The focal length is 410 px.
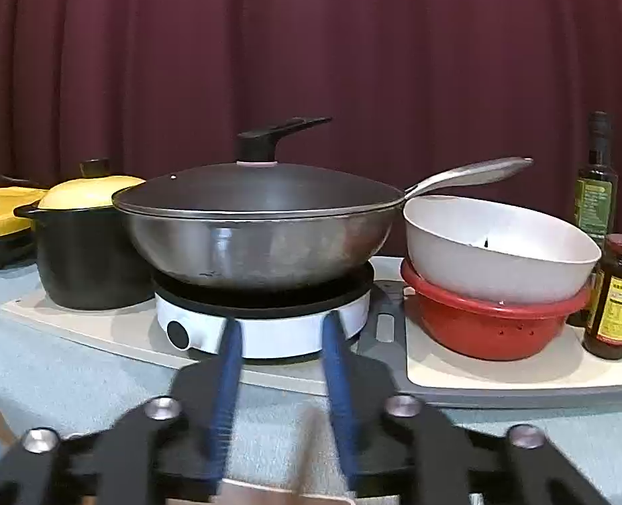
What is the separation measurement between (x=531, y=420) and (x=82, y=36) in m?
1.153

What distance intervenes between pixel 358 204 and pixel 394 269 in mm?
309

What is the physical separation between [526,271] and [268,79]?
635mm

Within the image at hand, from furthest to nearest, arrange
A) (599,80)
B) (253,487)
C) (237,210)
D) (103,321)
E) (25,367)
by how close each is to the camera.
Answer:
(599,80) → (103,321) → (25,367) → (237,210) → (253,487)

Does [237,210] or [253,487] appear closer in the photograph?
[253,487]

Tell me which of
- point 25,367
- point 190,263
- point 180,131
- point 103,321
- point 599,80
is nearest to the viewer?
point 190,263

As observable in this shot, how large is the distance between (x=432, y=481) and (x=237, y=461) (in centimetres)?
30.3

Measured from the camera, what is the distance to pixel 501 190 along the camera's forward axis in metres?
0.730

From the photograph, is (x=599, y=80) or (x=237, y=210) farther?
(x=599, y=80)

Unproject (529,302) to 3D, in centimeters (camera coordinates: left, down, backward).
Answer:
(-20.0, 4.7, -33.6)

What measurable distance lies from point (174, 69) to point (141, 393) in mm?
717

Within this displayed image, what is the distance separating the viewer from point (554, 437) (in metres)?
0.301

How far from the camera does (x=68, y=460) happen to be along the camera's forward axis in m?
0.063

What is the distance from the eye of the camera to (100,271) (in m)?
0.499

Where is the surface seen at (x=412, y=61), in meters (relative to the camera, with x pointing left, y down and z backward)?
(-0.200, -0.362, -0.708)

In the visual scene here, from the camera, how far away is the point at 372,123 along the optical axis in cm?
75.1

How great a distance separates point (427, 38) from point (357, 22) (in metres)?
0.138

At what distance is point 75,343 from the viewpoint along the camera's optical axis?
437mm

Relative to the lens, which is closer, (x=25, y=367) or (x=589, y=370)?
(x=589, y=370)

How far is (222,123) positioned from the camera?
2.752 feet

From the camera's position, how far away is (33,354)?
16.45 inches

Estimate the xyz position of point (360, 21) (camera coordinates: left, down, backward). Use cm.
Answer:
(-10.1, -43.6, -68.8)

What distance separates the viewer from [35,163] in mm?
932
